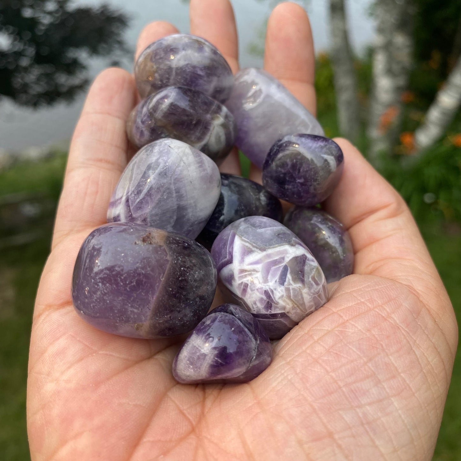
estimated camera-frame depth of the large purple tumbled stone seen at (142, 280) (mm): 145
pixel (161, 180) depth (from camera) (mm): 159
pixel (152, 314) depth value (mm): 146
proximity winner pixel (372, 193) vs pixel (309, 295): pixel (309, 295)
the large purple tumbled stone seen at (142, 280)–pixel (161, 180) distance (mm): 28
